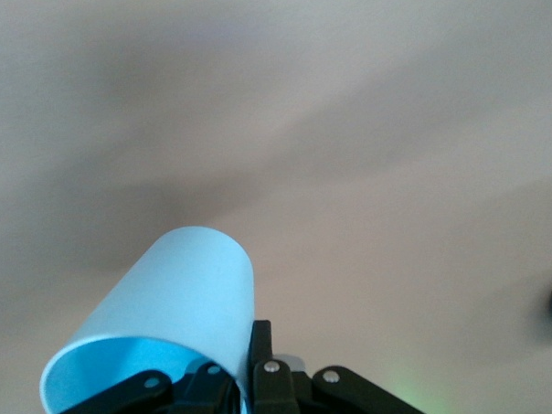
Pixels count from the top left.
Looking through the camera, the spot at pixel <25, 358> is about 0.374m away.
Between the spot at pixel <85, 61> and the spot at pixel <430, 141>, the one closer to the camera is the spot at pixel <85, 61>.
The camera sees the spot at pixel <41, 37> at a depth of 0.219m.
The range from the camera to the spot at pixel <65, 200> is 0.280m.
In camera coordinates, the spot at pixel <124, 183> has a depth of 0.278m.
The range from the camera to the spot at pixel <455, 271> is 0.380m.
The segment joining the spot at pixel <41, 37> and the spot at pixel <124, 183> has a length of 0.109m.
